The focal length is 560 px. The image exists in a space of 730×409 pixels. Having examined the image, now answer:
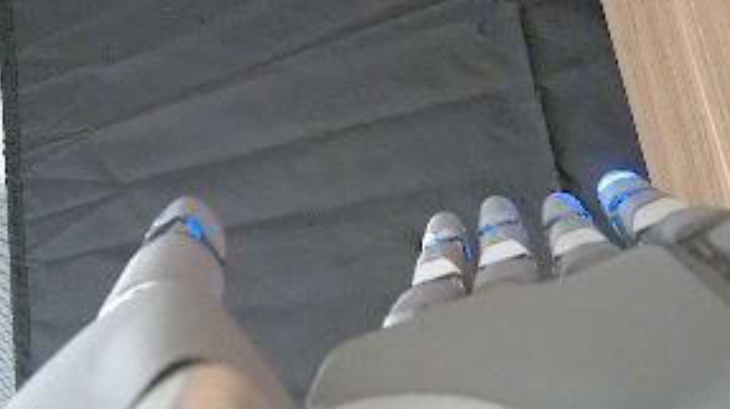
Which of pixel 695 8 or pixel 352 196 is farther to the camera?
pixel 352 196

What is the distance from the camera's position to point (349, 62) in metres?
0.68

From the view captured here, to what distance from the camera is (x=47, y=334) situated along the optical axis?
80.8 cm

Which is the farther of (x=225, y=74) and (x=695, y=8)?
(x=225, y=74)

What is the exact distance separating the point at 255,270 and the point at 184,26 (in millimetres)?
325

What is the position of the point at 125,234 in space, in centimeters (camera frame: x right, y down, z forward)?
(-33.3, 3.6, 78.1)

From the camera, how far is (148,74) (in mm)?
775

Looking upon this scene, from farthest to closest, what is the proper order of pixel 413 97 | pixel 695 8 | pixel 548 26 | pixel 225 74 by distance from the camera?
pixel 225 74, pixel 413 97, pixel 548 26, pixel 695 8

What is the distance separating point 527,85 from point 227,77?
38.3 cm

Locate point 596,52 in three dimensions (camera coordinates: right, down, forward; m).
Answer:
(0.238, -0.146, 0.577)

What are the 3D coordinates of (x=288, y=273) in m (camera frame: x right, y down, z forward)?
(-0.096, 0.076, 0.713)

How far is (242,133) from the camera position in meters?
0.73

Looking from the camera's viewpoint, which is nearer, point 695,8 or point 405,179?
point 695,8

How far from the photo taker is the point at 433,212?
650 millimetres

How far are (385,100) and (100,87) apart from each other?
1.435ft

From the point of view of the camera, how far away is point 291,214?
2.334 ft

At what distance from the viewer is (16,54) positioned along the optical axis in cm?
85.9

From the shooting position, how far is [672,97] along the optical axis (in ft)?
1.26

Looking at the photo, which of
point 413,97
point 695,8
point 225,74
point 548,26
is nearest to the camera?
point 695,8

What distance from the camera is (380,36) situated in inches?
25.97

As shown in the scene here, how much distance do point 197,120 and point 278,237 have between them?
0.19 metres

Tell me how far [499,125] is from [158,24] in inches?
19.37

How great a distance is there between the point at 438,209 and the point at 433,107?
0.351ft
